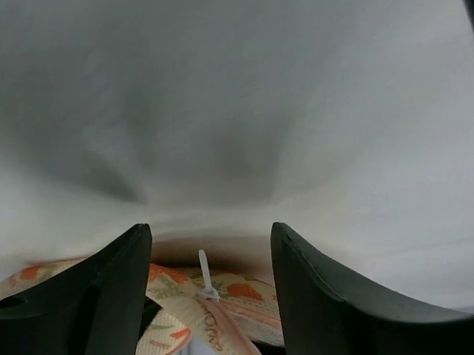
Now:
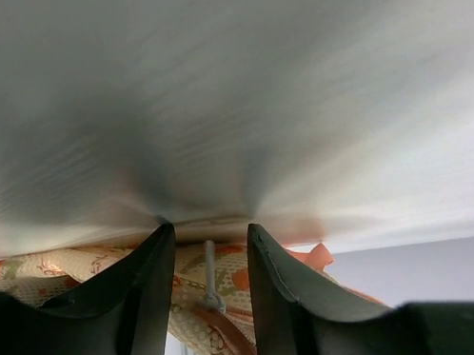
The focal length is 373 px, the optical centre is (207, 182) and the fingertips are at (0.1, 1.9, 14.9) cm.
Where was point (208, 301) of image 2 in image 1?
[206, 292]
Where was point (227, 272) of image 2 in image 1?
[224, 284]
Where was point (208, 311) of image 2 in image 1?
[206, 299]
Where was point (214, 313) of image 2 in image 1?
[210, 301]
